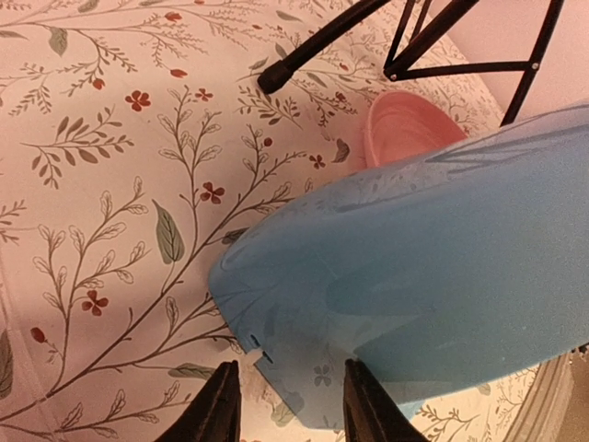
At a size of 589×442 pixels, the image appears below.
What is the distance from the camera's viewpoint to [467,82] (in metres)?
0.512

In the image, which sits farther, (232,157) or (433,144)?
(433,144)

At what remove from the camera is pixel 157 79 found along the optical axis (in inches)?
7.32

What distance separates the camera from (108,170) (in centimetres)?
14.9

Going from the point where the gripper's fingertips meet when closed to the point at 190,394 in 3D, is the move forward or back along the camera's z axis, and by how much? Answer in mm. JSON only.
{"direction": "forward", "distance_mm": 33}

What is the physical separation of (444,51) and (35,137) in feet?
2.185

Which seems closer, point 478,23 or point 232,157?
point 232,157

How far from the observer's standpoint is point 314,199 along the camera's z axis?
113 mm

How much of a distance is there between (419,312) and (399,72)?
300 mm

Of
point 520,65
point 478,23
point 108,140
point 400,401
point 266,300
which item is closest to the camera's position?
point 400,401

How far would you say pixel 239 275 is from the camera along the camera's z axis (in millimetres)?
124

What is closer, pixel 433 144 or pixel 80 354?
pixel 80 354

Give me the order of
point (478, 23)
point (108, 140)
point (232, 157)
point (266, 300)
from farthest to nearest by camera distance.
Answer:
point (478, 23), point (232, 157), point (108, 140), point (266, 300)

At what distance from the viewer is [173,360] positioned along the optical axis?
0.130m

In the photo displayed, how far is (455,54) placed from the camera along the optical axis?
1.829 feet

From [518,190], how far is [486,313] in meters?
0.032

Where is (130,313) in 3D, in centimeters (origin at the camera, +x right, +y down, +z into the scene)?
(-7.5, 4.5, 12.9)

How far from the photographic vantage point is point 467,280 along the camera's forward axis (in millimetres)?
68

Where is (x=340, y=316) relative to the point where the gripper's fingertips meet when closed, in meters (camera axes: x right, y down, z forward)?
(0.015, -0.020, 0.003)

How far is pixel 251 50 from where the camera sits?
24.0 cm

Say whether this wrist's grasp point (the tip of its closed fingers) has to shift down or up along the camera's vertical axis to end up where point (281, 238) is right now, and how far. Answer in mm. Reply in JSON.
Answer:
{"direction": "up", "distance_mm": 45}

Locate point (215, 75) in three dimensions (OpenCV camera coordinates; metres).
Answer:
(-0.056, -0.104, 0.211)

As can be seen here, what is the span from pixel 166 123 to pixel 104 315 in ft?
0.381

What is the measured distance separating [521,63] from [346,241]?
0.994 feet

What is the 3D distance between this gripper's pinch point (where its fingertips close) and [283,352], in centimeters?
3.3

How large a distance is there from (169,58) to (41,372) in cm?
21.2

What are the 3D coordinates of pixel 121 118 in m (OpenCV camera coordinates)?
(-0.102, -0.059, 0.163)
